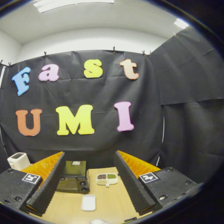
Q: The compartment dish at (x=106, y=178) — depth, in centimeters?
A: About 59.5 cm
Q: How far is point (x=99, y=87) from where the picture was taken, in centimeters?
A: About 91.9 cm
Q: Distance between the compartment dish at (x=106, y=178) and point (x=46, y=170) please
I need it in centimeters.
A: About 71.7 cm
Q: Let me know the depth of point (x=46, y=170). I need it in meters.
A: About 0.072 m
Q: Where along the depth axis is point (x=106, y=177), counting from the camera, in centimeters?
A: About 61.5 cm
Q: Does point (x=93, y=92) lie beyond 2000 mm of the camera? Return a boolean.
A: False
